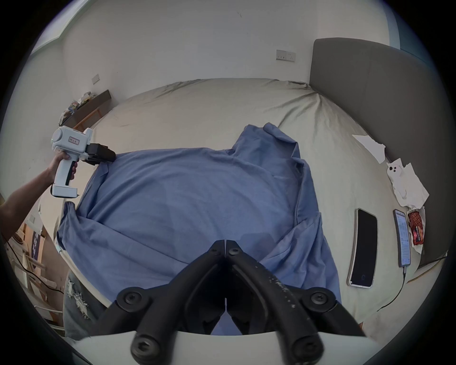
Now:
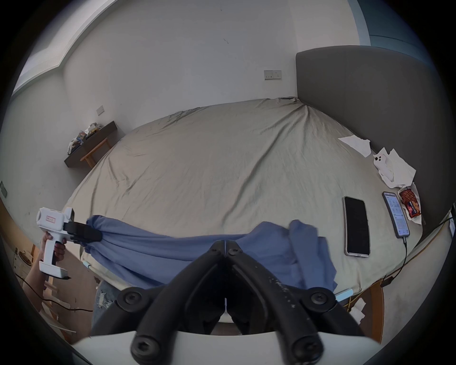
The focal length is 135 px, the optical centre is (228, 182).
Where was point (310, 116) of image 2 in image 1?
[322, 105]
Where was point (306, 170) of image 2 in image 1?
[316, 164]
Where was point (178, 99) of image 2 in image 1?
[178, 69]
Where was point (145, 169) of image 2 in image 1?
[125, 141]
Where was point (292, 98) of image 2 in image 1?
[303, 84]
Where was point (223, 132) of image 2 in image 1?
[220, 105]
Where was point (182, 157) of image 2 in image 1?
[166, 130]
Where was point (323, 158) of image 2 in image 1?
[336, 154]
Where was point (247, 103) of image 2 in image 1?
[252, 80]
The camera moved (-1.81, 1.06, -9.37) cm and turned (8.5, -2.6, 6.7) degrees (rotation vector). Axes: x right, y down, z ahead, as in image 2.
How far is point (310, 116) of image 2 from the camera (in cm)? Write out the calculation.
Same point in image 1: (322, 105)
Lens distortion: too large to triangulate
Depth ≈ 68.5 cm
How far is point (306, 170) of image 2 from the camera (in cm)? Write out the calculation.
Same point in image 1: (316, 164)
Lens distortion: too large to triangulate
Depth ≈ 36.8 cm
